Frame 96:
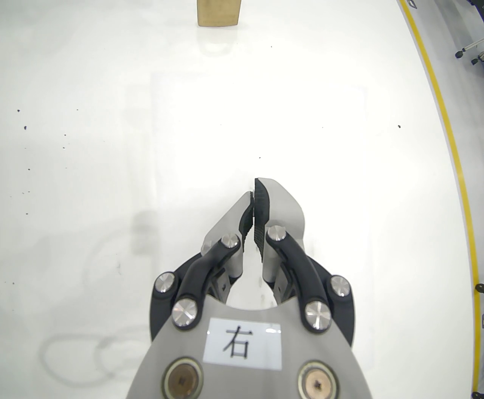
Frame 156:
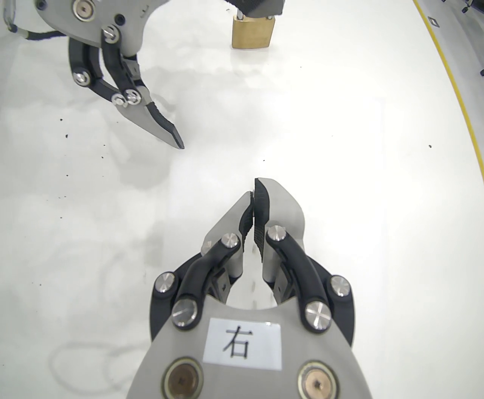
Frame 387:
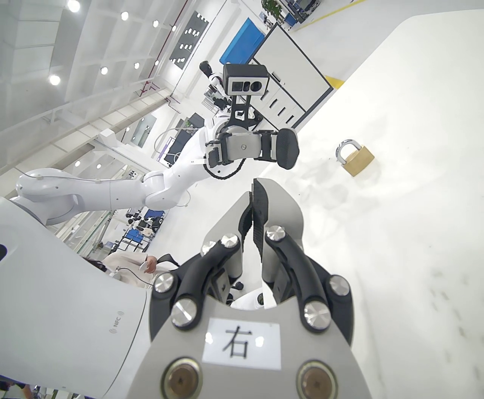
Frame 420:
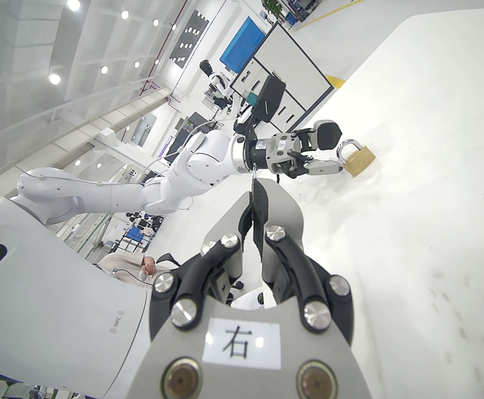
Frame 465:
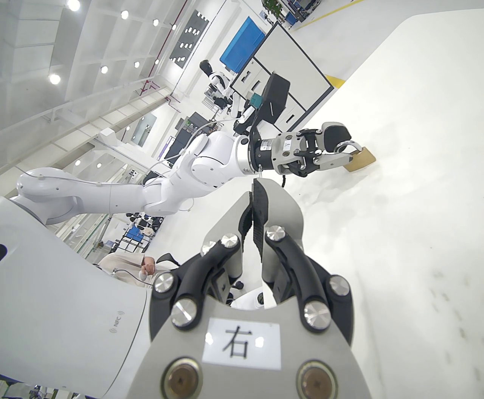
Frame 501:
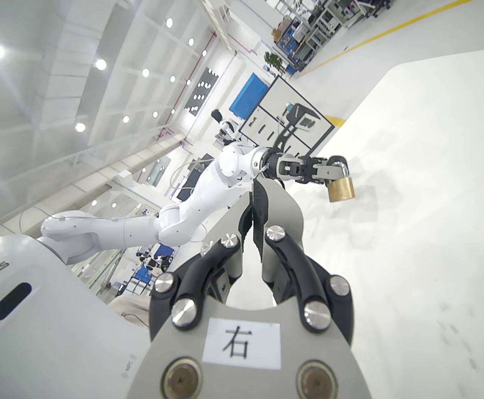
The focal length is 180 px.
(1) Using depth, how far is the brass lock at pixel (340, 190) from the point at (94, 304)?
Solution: Around 55.3cm.
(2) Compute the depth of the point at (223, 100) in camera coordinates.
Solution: About 672.6cm.
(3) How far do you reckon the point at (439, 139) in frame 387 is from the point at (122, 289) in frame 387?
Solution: Estimated: 64.4cm.
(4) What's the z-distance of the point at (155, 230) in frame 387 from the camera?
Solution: Roughly 615.9cm.
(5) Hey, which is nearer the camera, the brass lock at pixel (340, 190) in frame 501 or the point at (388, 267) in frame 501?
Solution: I'd say the point at (388, 267) in frame 501.
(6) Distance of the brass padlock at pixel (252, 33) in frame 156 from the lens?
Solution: About 18.7cm.
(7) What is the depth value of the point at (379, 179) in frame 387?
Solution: Depth: 26.1cm.
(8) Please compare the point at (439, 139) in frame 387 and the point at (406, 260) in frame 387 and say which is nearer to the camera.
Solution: The point at (406, 260) in frame 387 sits closer.
